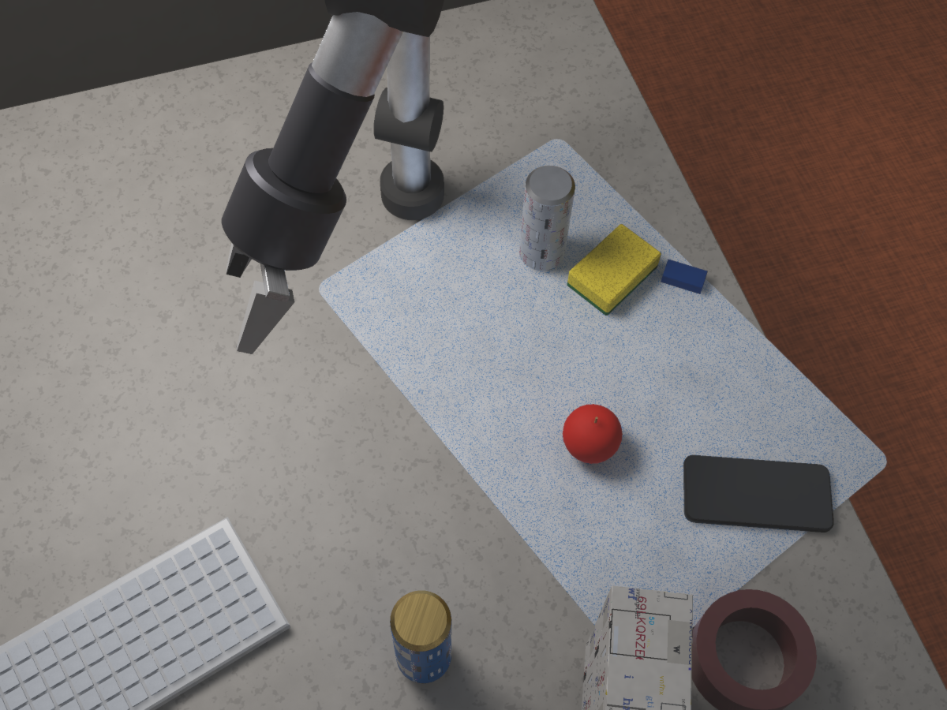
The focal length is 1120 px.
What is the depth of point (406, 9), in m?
0.665
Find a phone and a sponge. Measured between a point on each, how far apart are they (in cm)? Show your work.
Phone: at (757, 493), depth ≈ 115.3 cm
Sponge: at (613, 269), depth ≈ 125.6 cm
Offset in the image plane ≈ 27.5 cm
Depth offset = 125.6 - 115.3 = 10.3 cm
Straight-line distance = √(offset in the image plane² + depth offset²) = √(27.5² + 10.3²) = 29.4 cm
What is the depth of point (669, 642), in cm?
88.5
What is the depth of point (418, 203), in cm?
128.9
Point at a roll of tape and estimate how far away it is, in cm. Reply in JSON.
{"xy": [776, 624], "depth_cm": 106.7}
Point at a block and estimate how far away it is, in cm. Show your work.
Position in the image: (684, 276)
Edges: (665, 270), (703, 282)
Size in the image = √((703 - 665)² + (282 - 270)²) = 40 px
Physical size ≈ 4.5 cm
Distance = focal length · physical size / size in the image = 1120 · 4.5 / 40 = 126.0 cm
